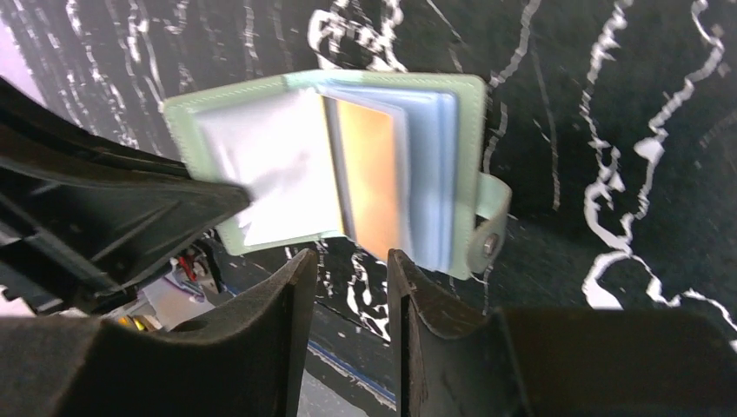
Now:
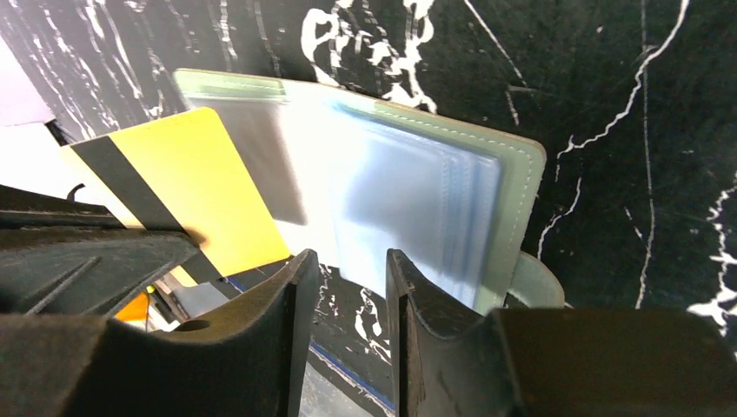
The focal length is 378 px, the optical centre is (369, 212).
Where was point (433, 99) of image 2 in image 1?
[402, 63]
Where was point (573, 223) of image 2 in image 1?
[504, 140]
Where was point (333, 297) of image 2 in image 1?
[328, 274]
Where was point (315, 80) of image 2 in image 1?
[318, 67]
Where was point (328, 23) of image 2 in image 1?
[329, 19]
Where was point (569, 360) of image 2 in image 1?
on the gripper
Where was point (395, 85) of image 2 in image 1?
[376, 57]
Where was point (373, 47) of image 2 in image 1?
[360, 32]
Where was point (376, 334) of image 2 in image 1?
[367, 302]
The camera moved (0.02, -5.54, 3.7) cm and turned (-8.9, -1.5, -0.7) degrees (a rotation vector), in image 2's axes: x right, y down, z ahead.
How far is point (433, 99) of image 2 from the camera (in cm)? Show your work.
In image 1: (402, 63)
Lens distortion: small
Without the rotation = (402, 63) rotated by (8.9, 1.5, 0.7) degrees = (417, -10)
Disparity in y = -10 - 99 = -109 px
Pixels from centre = -10 - 212 = -222 px
Depth = (focal length * move down - pixels from centre * move ahead) / disparity = (378 * (-5.54) - (-222) * 3.7) / (-109) = (-2094.12 - (-821.4)) / (-109) = -1272.72 / (-109) = 11.7 cm
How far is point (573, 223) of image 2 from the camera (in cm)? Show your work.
In image 1: (504, 140)
Lens distortion: small
Without the rotation = (504, 140) rotated by (8.9, 1.5, 0.7) degrees = (523, 78)
Disparity in y = 78 - 223 = -145 px
Pixels from centre = 78 - 212 = -134 px
Depth = (focal length * move down - pixels from centre * move ahead) / disparity = (378 * (-5.54) - (-134) * 3.7) / (-145) = (-2094.12 - (-495.8)) / (-145) = -1598.32 / (-145) = 11.0 cm
